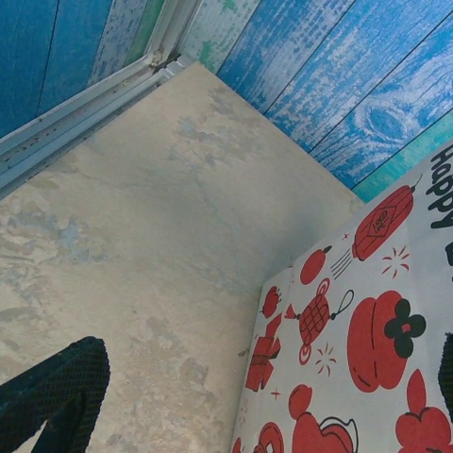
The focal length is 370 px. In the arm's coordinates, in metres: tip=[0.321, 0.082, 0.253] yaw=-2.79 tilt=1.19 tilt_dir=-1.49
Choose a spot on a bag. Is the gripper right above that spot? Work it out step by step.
Bag: pixel (355, 321)
Where the gripper would land: (87, 442)
Error right in the image ≈ 0.110 m
Error up in the image ≈ 0.059 m
Image right, in the arm's axes = (cos(yaw), sin(yaw)) = (cos(-2.79), sin(-2.79)) = (-0.939, -0.344)
Image up, in the arm's axes = (-sin(yaw), cos(yaw)) = (0.344, -0.939)
Move = error right · image right + error up · image up = 0.110 · (-0.939, -0.344) + 0.059 · (0.344, -0.939) = (-0.083, -0.093) m
New position = tip + move = (0.321, 0.082) + (-0.083, -0.093) = (0.238, -0.011) m
Distance to move = √((-0.083)² + (-0.093)²) = 0.125 m
Lined up (within 0.02 m)? 0.125 ≥ 0.02, so no
